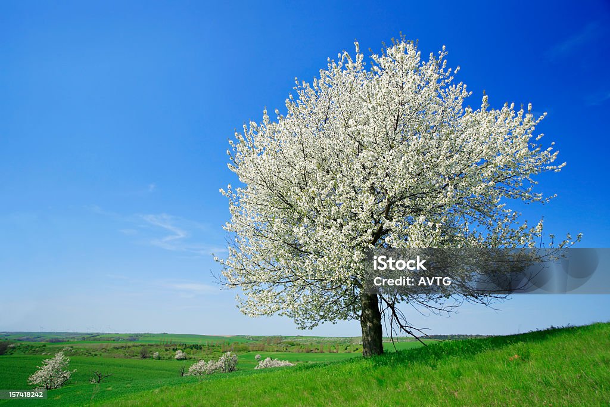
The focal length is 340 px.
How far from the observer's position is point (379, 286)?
15.0 meters

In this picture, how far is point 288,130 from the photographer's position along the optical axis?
60.7 ft

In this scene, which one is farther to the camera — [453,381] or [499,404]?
[453,381]

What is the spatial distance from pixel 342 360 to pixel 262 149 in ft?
41.6

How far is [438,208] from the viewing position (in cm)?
1529

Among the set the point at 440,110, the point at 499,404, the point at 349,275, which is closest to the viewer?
the point at 499,404

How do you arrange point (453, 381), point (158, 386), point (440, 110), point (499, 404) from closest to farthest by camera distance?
point (499, 404), point (453, 381), point (440, 110), point (158, 386)

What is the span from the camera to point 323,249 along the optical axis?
15.4 m

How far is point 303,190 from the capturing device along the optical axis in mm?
17141

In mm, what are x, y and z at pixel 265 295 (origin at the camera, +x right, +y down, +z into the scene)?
(-1965, 4650, 17203)

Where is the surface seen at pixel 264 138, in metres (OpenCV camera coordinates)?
(-2.26, -3.65, 19.19)

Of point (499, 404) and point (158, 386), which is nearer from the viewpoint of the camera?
point (499, 404)

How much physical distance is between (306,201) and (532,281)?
1114cm

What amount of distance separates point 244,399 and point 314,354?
42.5 m

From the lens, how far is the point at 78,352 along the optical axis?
70.3m

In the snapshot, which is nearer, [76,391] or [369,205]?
[369,205]

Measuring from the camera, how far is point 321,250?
50.7 ft

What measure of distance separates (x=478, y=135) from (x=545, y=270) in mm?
7172

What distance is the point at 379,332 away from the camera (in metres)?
17.1

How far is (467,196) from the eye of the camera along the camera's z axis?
1557 cm

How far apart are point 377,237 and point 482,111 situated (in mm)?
8289

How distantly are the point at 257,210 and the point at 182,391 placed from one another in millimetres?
10224

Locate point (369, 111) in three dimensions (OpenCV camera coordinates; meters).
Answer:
(3.14, -4.46, 16.61)
